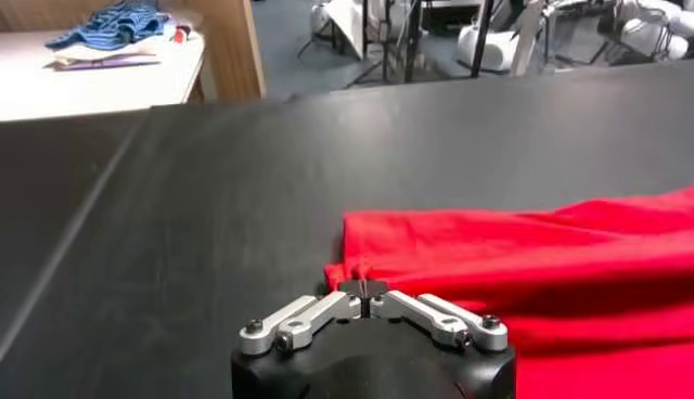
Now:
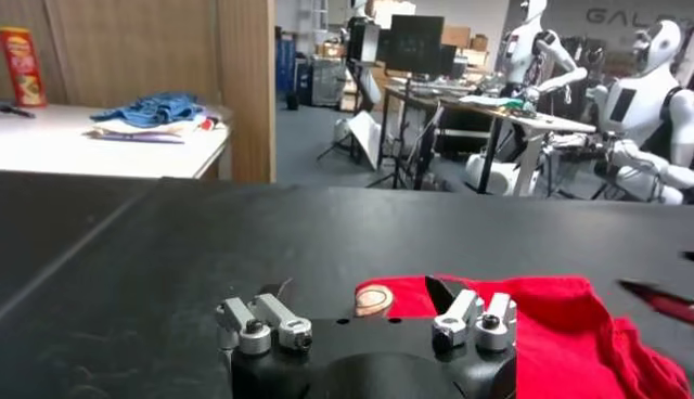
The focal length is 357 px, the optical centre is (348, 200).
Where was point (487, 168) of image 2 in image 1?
[481, 42]
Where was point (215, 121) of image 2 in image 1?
[187, 31]
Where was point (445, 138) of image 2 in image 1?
[432, 11]
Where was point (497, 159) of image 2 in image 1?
[491, 30]
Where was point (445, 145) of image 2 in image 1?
[432, 20]
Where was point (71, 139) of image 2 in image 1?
[34, 75]
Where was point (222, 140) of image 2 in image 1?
[200, 52]
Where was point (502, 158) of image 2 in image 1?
[497, 27]
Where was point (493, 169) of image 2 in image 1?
[488, 42]
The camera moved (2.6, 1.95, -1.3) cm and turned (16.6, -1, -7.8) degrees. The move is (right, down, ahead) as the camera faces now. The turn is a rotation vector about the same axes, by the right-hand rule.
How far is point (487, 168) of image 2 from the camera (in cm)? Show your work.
In image 1: (481, 42)
Lens distortion: small
Without the rotation = (481, 42) rotated by (-16.6, 1, 7.8) degrees = (490, 172)
Disparity in y = 172 - 168 = 4 px, too small to triangulate
Depth by eye ~ 244.3 cm
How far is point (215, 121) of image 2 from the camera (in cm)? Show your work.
In image 1: (187, 31)
Lens distortion: small
Without the rotation = (187, 31) rotated by (-16.6, 1, 7.8) degrees = (224, 128)
Disparity in x = 224 - 215 = 9 px, too small to triangulate
Depth by eye ~ 97.9 cm
